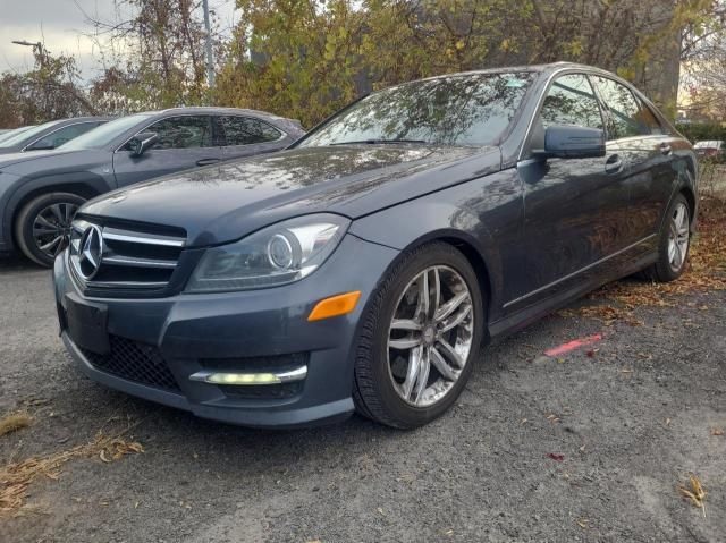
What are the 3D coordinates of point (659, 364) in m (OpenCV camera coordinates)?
(1.56, 0.49, 3.27)

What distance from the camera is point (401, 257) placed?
95.9 inches

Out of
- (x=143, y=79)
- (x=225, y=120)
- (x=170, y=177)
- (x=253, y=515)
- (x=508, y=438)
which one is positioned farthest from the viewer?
(x=143, y=79)

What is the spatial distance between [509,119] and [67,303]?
2.31m

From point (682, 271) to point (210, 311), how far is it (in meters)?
4.18

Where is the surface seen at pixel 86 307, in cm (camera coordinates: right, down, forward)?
(-110, 14, 248)

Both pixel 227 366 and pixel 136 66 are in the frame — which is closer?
pixel 227 366

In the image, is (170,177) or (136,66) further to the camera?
(136,66)

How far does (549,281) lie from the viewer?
3.27 metres

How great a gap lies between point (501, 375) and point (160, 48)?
40.2 ft

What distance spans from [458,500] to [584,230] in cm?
188

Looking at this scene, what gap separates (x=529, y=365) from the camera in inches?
130

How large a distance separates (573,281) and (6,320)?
3.84 meters

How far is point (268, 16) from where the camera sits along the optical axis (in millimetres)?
8305

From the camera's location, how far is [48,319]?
14.5 feet

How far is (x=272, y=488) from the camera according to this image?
2264 mm

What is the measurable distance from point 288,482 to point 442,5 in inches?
245

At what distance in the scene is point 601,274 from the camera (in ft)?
12.4

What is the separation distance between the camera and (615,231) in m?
3.78

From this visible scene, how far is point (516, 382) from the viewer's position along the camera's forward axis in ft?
10.2

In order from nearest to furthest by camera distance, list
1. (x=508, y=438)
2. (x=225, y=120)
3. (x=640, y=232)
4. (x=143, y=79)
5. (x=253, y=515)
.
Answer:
(x=253, y=515)
(x=508, y=438)
(x=640, y=232)
(x=225, y=120)
(x=143, y=79)

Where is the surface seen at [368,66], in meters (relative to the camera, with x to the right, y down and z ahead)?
(0.07, -2.85, 8.65)

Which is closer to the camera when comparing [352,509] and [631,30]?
[352,509]
